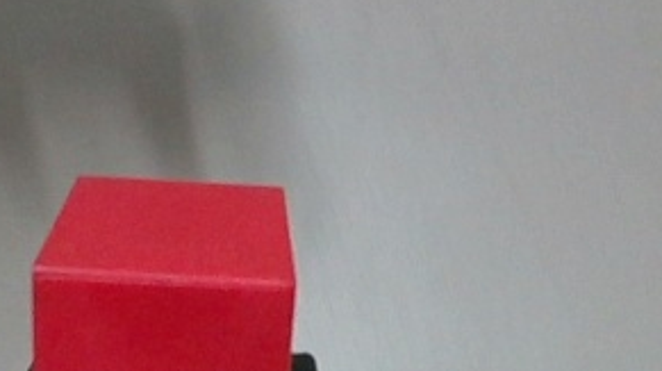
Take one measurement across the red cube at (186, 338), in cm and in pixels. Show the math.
True size ≈ 3.5 cm
Opposite edges: (35, 333), (289, 343)
Apparent size = sqrt((289 - 35)^2 + (343 - 333)^2) = 254 px
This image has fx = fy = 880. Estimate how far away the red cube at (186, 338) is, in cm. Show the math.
Distance from the camera = focal length * true size / apparent size = 880 * 3.5 / 254 = 12.1 cm
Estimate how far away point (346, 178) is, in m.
0.234
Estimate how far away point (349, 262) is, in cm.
23.5
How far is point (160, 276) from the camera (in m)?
0.119
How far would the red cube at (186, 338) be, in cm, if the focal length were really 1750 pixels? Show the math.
Distance from the camera = focal length * true size / apparent size = 1750 * 3.5 / 254 = 24.1 cm
